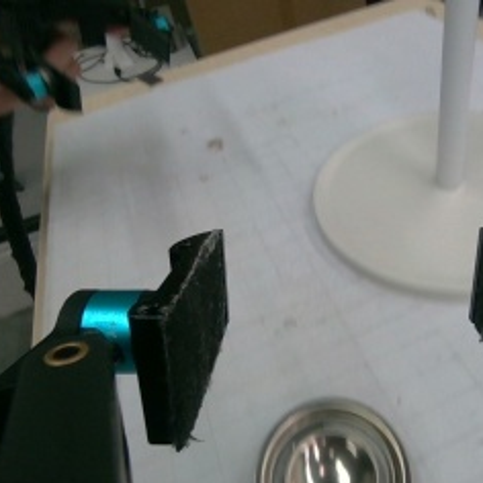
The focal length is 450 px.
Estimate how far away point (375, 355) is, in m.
0.257
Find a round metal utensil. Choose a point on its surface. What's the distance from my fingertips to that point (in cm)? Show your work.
Where the fingertips would meet: at (340, 278), depth ≈ 11.2 cm
Round metal utensil: at (332, 449), depth ≈ 21.5 cm
Forward = object depth - fingertip depth = 21.5 - 11.2 = 10.3 cm
Right of the fingertips ≈ 0.5 cm
Down from the fingertips ≈ 9.1 cm
Distance = √(forward² + right² + down²) = √(10.3² + 0.5² + 9.1²) = 13.8 cm
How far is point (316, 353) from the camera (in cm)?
26.5
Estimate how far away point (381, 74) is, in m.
0.498
